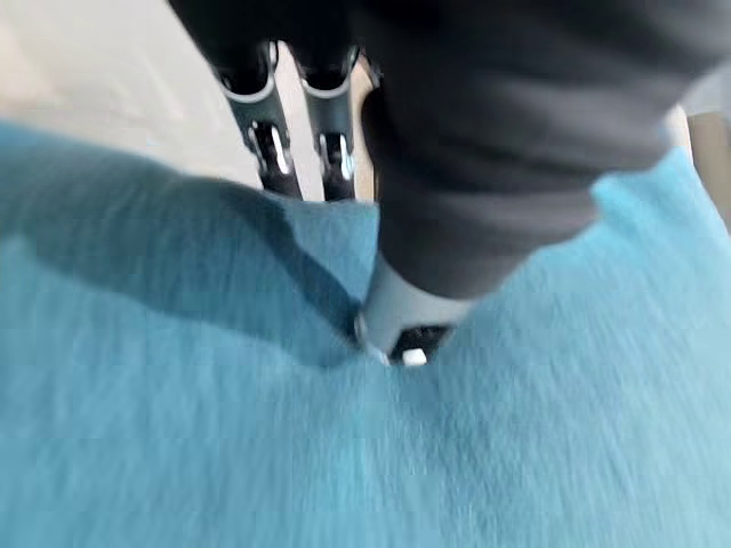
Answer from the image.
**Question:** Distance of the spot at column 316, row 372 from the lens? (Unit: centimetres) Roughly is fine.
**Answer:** 10cm

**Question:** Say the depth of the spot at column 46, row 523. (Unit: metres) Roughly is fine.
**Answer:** 0.07m

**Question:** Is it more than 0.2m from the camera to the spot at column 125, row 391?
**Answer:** no

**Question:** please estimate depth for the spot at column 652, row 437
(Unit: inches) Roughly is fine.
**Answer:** 4in

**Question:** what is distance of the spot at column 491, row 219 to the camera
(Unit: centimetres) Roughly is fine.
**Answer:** 6cm

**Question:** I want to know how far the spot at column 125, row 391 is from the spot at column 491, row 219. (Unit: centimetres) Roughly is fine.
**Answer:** 9cm

